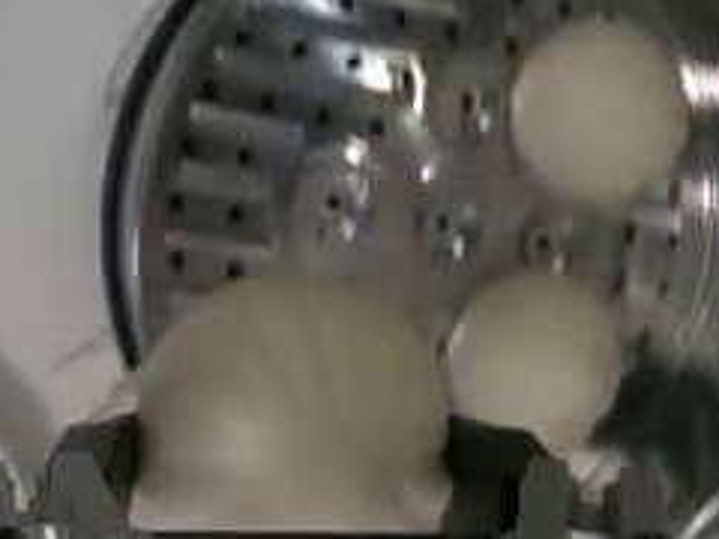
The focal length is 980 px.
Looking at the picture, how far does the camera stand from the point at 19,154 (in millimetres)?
491

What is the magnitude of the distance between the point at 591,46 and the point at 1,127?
289mm

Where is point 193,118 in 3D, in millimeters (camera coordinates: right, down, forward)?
(-66, -59, 378)

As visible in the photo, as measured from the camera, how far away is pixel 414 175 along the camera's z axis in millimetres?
419

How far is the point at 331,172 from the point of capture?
40.4 centimetres

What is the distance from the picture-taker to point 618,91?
40.4 cm

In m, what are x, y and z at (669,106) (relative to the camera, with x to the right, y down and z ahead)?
(0.124, -0.067, 0.411)

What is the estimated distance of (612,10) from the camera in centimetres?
44.5

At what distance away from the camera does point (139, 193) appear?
14.16 inches

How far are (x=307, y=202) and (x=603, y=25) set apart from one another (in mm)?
145

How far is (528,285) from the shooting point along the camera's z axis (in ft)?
1.394

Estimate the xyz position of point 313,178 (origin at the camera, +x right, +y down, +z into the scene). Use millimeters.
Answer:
(-20, -38, 401)

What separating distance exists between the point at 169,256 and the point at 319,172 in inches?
2.77

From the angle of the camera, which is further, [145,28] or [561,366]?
[145,28]

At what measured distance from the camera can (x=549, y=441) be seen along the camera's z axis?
1.351 feet

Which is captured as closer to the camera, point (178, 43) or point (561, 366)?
point (178, 43)

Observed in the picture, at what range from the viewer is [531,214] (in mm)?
443

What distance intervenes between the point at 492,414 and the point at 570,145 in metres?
0.114

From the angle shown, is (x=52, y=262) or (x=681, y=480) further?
(x=52, y=262)

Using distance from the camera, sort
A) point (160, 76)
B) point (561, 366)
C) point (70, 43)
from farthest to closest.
1. point (70, 43)
2. point (561, 366)
3. point (160, 76)

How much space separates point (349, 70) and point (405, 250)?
3.15 inches

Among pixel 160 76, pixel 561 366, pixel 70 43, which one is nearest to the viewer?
pixel 160 76

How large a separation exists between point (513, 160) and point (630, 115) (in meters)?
0.054
